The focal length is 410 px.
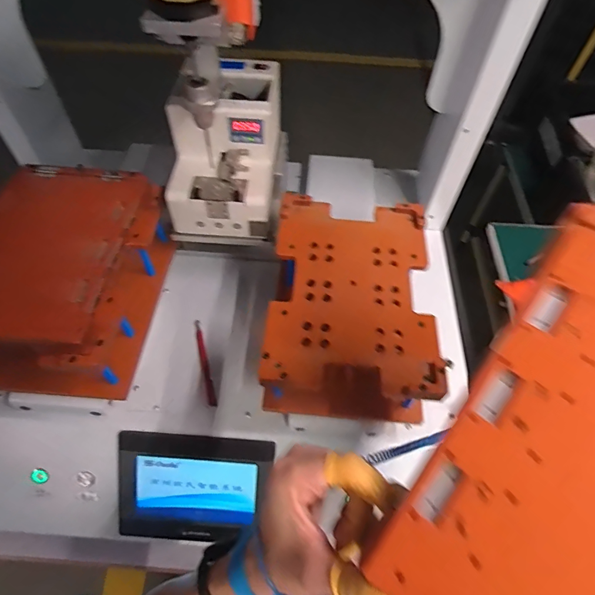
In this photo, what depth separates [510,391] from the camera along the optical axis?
0.22 metres

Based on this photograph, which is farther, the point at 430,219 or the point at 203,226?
the point at 430,219

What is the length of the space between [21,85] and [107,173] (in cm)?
24.2

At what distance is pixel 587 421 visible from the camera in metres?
0.21

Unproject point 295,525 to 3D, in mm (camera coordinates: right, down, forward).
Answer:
(-1, 137, 246)

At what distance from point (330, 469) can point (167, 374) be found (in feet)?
1.20

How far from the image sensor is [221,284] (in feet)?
2.12

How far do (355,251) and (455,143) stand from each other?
9.09 inches

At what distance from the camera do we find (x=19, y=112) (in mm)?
630

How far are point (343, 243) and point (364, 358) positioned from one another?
159 millimetres

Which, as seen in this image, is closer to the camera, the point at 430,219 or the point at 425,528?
the point at 425,528

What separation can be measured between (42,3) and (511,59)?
2.008 feet

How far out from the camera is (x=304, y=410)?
0.49m

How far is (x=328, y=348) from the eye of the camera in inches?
17.57

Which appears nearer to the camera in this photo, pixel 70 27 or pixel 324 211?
pixel 324 211

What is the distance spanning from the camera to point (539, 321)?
23.3 cm

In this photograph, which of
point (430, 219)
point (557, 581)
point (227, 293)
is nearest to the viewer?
point (557, 581)

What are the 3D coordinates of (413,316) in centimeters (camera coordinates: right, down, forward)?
(13.4, 2.2, 47.1)

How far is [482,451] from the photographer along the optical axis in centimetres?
21.6

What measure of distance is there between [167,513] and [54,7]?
0.71m

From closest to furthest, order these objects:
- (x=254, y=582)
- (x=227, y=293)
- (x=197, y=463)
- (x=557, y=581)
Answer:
(x=557, y=581)
(x=254, y=582)
(x=197, y=463)
(x=227, y=293)

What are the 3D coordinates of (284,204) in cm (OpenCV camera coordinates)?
(-1.7, -12.7, 56.2)

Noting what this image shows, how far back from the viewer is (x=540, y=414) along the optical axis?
0.22 metres
